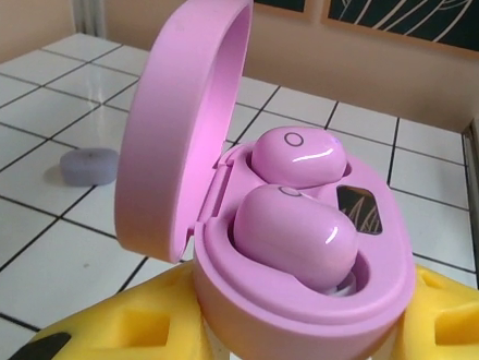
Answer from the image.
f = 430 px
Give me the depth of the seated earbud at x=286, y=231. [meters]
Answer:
0.068 meters
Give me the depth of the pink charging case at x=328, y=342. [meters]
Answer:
0.062 meters
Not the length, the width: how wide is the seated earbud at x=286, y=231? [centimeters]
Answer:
1.3 centimeters
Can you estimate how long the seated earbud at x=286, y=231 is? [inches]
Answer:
0.8 inches
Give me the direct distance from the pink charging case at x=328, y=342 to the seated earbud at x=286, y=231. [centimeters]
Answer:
1.7 centimeters
